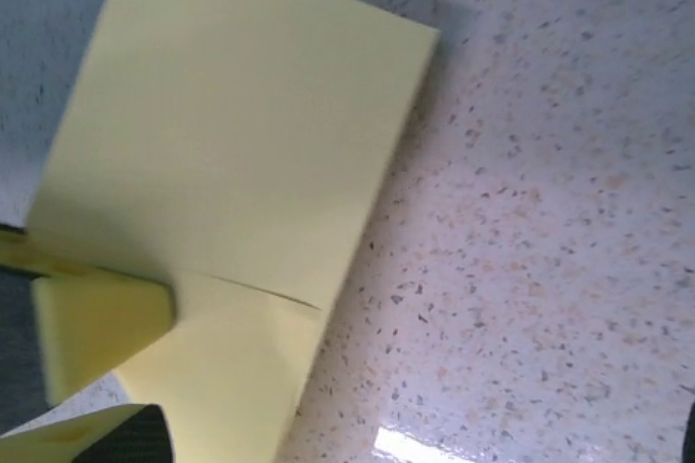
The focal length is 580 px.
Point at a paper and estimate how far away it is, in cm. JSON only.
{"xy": [243, 141], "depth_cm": 18.4}
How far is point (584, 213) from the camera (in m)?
0.176
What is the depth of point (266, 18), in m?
0.182
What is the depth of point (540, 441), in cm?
18.3
